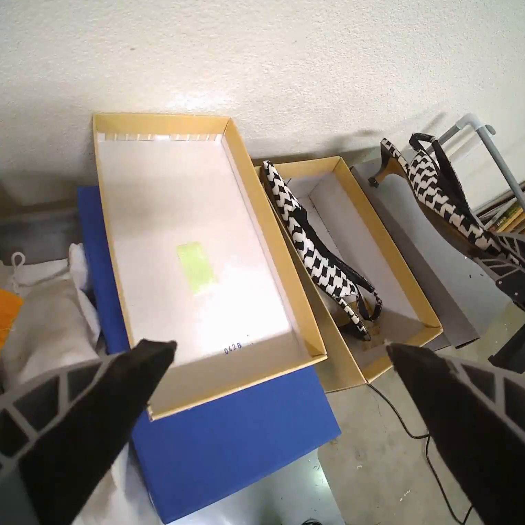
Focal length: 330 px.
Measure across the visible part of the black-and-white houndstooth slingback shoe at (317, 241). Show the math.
Real size ~ 24.0 cm
Edge pixels: (268, 161), (365, 319)
Size in pixels = sqrt((365 - 268)**2 + (319 - 161)**2) = 185 px
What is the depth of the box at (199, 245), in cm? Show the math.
Real size ~ 15.6 cm
Edge pixels: (113, 269), (277, 224)
Size in pixels = sqrt((277 - 113)**2 + (269 - 224)**2) = 170 px
Distance from the camera = focal length * real size / size in pixels = 330 * 15.6 / 170 = 30.3 cm
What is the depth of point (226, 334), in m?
0.292
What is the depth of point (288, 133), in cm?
46.0
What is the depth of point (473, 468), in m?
0.067
